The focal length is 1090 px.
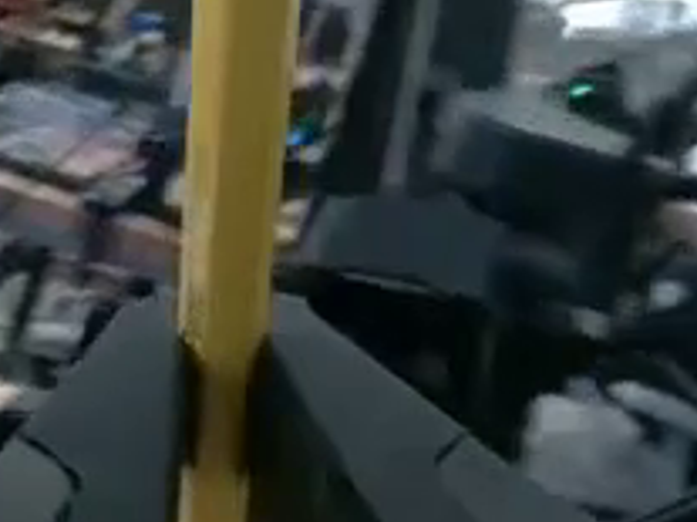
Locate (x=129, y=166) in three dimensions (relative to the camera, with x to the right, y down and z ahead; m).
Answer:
(-0.384, -0.165, 1.883)

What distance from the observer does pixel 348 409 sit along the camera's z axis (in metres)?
0.08

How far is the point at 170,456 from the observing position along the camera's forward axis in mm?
74

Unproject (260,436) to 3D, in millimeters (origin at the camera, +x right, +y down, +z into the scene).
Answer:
(-8, 15, 96)

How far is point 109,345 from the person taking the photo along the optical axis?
0.09 metres

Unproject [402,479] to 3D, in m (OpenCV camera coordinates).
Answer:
(0.003, 0.014, 0.073)

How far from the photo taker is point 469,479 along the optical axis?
0.240 ft

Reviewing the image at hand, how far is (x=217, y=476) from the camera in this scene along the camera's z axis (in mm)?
99

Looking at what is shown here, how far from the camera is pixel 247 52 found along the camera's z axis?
80 millimetres

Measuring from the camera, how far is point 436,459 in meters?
0.07

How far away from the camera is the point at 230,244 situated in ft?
0.29

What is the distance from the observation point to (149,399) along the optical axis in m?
0.08
